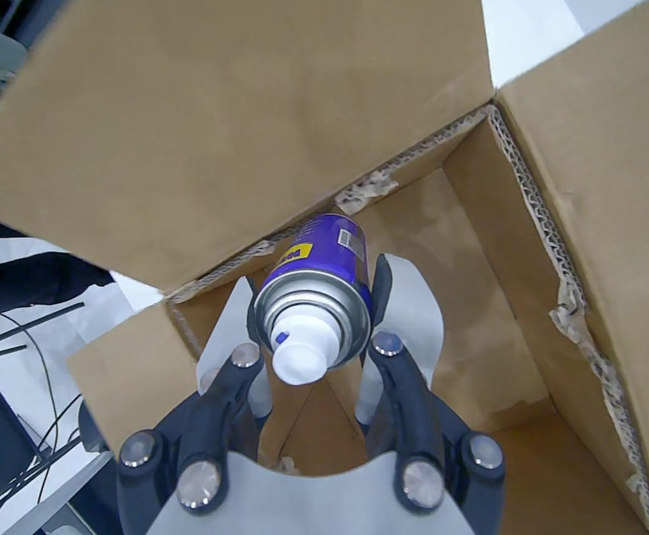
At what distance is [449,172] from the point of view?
273 millimetres

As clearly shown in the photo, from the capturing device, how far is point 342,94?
12.9 cm

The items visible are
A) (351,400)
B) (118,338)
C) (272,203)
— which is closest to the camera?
(272,203)

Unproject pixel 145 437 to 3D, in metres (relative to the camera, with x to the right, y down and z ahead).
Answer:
(-0.043, 0.041, 0.072)

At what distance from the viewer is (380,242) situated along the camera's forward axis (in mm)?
321

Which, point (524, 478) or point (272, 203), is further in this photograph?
point (524, 478)

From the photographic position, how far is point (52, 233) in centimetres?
14.5

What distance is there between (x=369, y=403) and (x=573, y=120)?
0.152m

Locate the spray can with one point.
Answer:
(322, 261)

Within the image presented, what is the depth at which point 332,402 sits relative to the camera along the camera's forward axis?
34.7 centimetres

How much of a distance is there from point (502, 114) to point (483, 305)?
0.715 ft

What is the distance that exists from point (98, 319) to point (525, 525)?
65.48 inches

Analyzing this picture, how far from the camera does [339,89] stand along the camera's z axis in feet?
0.416

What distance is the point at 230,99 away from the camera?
11.8cm

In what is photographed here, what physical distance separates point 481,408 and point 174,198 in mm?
362

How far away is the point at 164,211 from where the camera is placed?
15.4cm

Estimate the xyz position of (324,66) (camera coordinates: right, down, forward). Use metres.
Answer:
(0.000, -0.080, 0.117)

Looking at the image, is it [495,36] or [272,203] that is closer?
[272,203]
